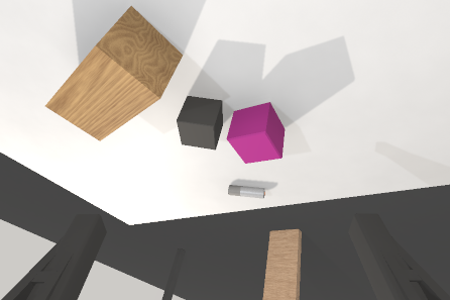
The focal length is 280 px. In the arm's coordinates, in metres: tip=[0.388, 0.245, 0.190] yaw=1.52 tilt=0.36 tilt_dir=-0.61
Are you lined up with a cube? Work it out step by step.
Cube: at (256, 133)
Going straight down, the gripper lands at: (274, 2)
Offset right in the image ≈ 0.000 m
Offset up in the image ≈ -0.097 m
Image right, in the arm's axes = (cos(yaw), sin(yaw)) = (cos(1.52), sin(1.52)) = (0.051, 0.999)
Image up, in the arm's axes = (-sin(yaw), cos(yaw)) = (-0.999, 0.051)
Move = offset right × image right + offset up × image up = 0.000 × (0.051, 0.999) + (-0.097) × (-0.999, 0.051) = (0.097, -0.005) m
Goal = tip + move = (0.388, 0.245) + (0.097, -0.005) = (0.485, 0.240) m
Distance to move = √(0.097² + (-0.005)²) = 0.097 m
Lined up (within 0.02 m)? 0.097 ≥ 0.02, so no
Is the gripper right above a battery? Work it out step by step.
Battery: at (246, 191)
Going straight down, the gripper lands at: (274, 2)
Offset right in the image ≈ -0.006 m
Offset up in the image ≈ -0.254 m
Image right, in the arm's axes = (cos(yaw), sin(yaw)) = (cos(1.52), sin(1.52)) = (0.051, 0.999)
Image up, in the arm's axes = (-sin(yaw), cos(yaw)) = (-0.999, 0.051)
Move = offset right × image right + offset up × image up = -0.006 × (0.051, 0.999) + (-0.254) × (-0.999, 0.051) = (0.253, -0.019) m
Goal = tip + move = (0.388, 0.245) + (0.253, -0.019) = (0.641, 0.226) m
Distance to move = √(0.253² + (-0.019)²) = 0.254 m
Lined up (within 0.02 m)? 0.254 ≥ 0.02, so no
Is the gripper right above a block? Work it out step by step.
Block: at (117, 77)
Going straight down, the gripper lands at: (274, 2)
Offset right in the image ≈ -0.103 m
Offset up in the image ≈ -0.037 m
Image right, in the arm's axes = (cos(yaw), sin(yaw)) = (cos(1.52), sin(1.52)) = (0.051, 0.999)
Image up, in the arm's axes = (-sin(yaw), cos(yaw)) = (-0.999, 0.051)
Move = offset right × image right + offset up × image up = -0.103 × (0.051, 0.999) + (-0.037) × (-0.999, 0.051) = (0.032, -0.105) m
Goal = tip + move = (0.388, 0.245) + (0.032, -0.105) = (0.420, 0.140) m
Distance to move = √(0.032² + (-0.105)²) = 0.110 m
Lined up (within 0.02 m)? 0.110 ≥ 0.02, so no
